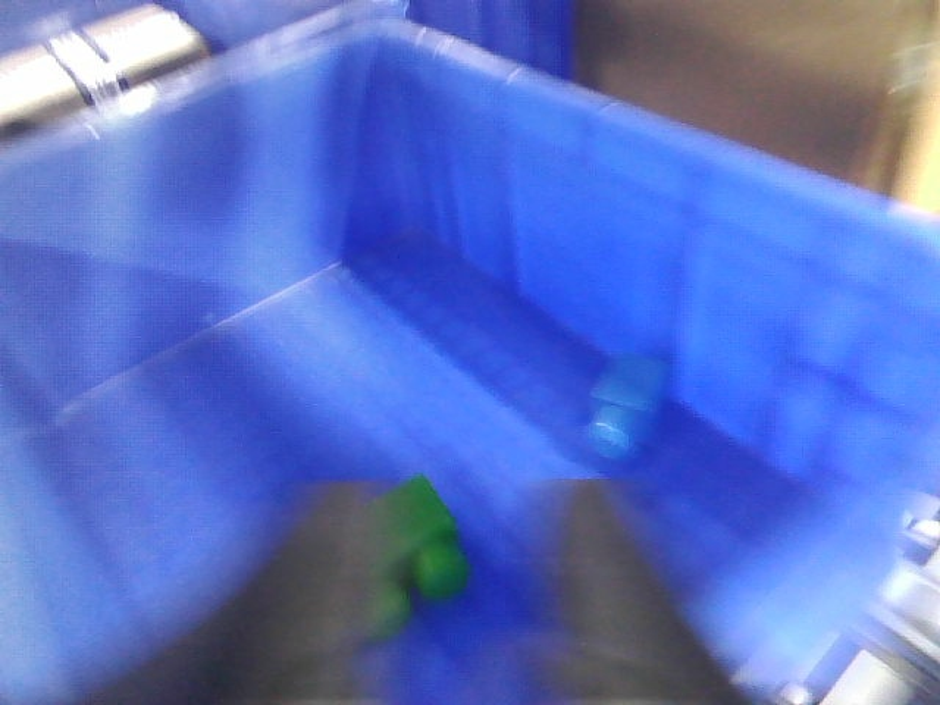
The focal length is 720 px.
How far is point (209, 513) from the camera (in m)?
0.41
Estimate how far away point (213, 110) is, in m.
0.44
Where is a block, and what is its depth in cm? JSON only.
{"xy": [624, 400], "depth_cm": 38.8}
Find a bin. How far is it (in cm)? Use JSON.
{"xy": [617, 222], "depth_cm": 38.8}
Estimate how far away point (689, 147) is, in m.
0.33
